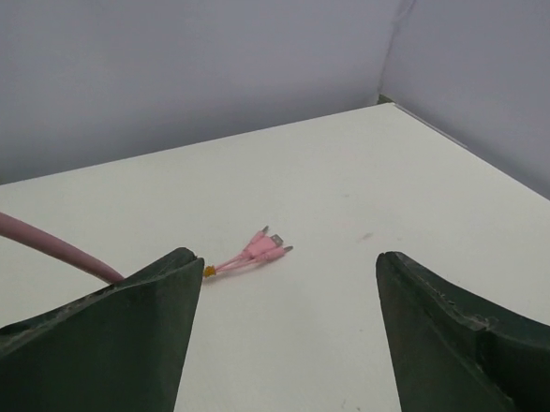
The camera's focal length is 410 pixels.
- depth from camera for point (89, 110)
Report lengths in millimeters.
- Roughly 534 millimeters from the viewpoint.
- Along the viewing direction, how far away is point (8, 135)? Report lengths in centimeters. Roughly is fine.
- Roughly 51 centimeters.
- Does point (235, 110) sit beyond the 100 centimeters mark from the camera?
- No
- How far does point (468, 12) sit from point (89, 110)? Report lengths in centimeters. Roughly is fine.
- Estimated: 54 centimeters.
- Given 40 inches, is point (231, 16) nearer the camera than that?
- Yes
